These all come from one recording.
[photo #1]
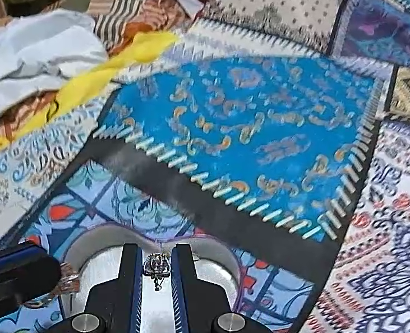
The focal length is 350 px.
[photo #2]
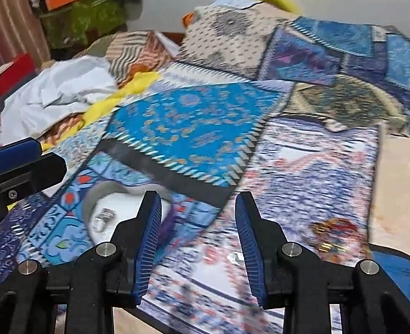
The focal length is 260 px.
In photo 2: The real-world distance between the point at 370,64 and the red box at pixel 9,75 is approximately 139.2 centimeters.
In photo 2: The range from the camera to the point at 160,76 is 63.3 centimeters.
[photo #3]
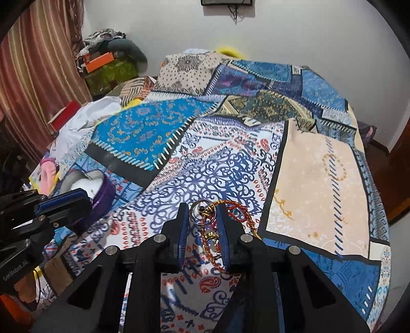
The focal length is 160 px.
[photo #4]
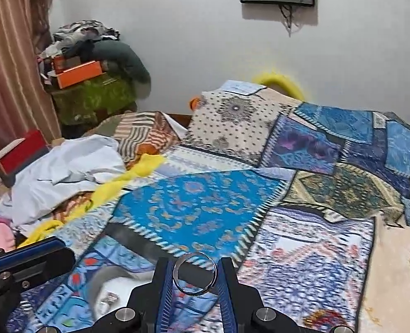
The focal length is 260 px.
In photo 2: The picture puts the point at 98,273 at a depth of 6.6 centimeters.
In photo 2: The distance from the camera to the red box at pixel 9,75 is 90.7 centimeters.
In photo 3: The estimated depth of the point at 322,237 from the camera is 11.8 centimeters.
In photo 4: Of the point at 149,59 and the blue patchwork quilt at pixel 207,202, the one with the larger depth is the point at 149,59.
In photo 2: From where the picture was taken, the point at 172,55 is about 100.0 centimeters away.
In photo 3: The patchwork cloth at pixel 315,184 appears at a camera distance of 16.8 centimeters.
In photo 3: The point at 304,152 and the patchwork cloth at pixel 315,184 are 5.5 centimeters apart.
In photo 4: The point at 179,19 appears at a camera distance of 144.5 centimeters.
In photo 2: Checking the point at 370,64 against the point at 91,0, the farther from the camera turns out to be the point at 91,0.
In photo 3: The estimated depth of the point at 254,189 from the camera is 15.9 centimeters.
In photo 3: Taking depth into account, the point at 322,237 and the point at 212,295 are 12.4 centimeters apart.
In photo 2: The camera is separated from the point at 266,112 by 41.4 centimeters.
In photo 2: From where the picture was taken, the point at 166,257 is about 22.5 centimeters away.
